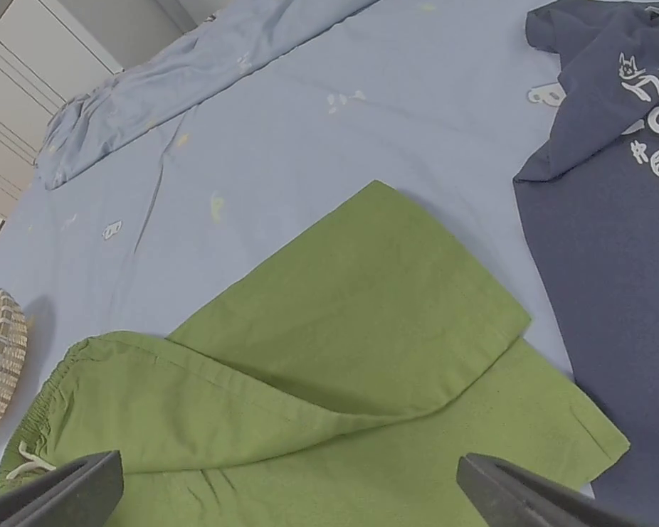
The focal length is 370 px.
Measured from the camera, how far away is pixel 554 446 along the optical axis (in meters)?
0.161

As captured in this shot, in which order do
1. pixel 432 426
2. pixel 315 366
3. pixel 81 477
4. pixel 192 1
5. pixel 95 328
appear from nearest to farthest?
pixel 81 477 → pixel 432 426 → pixel 315 366 → pixel 95 328 → pixel 192 1

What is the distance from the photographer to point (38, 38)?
938mm

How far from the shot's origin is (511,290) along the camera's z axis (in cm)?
23.1

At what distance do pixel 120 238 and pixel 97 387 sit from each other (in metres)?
0.258

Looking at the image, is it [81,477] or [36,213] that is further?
[36,213]

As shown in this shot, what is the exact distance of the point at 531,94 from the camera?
12.16 inches

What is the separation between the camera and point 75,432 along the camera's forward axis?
280mm

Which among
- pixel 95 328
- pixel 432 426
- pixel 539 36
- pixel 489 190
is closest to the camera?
pixel 432 426

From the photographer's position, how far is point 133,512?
0.237 meters

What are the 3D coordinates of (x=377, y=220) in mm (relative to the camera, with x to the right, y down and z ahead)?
(35, -32, 270)

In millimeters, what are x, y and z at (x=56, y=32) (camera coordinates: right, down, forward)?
(-911, -819, 940)

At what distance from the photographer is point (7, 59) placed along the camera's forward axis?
3.201 feet

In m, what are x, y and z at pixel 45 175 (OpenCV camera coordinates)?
(-0.809, -0.267, 0.862)

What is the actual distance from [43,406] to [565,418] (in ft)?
1.583

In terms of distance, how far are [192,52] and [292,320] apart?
641 millimetres

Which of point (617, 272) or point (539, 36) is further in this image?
point (539, 36)

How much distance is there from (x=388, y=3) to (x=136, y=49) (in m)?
1.111

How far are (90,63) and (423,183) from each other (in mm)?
1367

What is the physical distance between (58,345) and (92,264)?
0.135 m

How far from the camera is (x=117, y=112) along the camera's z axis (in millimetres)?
755

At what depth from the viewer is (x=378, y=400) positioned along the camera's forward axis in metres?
0.214

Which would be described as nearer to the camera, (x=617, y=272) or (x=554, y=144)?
(x=617, y=272)
